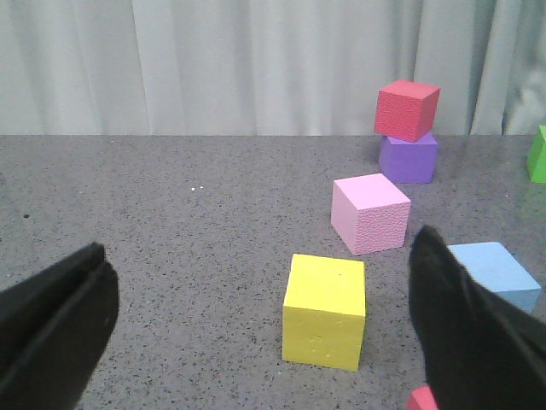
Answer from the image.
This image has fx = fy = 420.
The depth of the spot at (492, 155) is 65.0 cm.
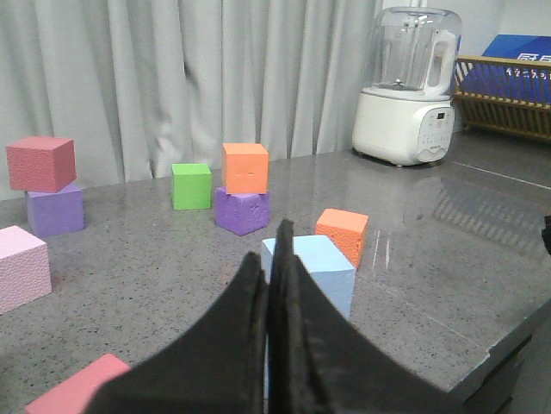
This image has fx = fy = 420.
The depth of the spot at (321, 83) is 105.4 cm.
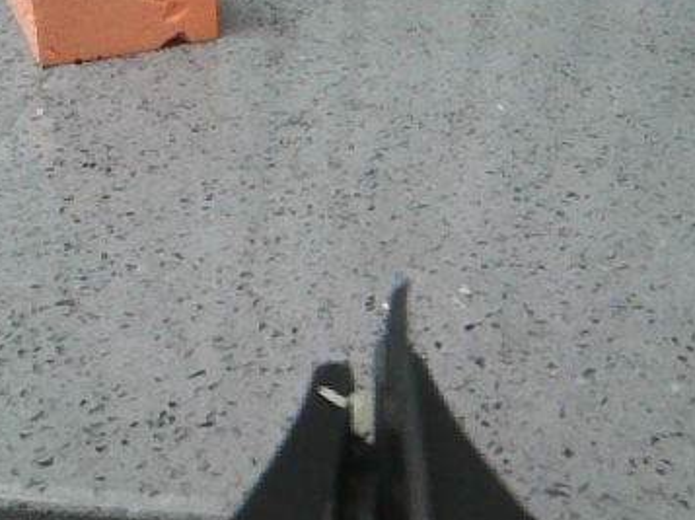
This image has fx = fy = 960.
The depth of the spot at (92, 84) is 30.8 cm.
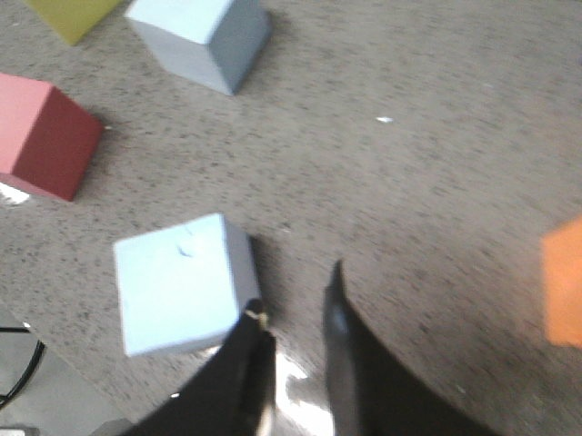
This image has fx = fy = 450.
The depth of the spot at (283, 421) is 25.4 cm.
